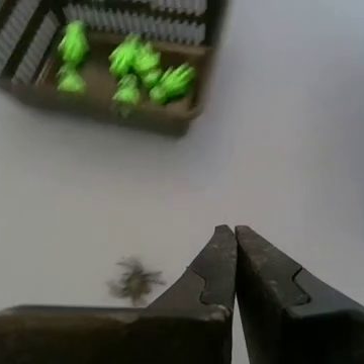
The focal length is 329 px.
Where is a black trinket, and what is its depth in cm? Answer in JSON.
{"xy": [135, 280], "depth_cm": 21.0}
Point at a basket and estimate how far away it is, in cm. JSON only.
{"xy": [98, 101], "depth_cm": 20.9}
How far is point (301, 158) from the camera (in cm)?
24.0
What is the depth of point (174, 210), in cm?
22.6
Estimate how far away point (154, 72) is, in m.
0.252
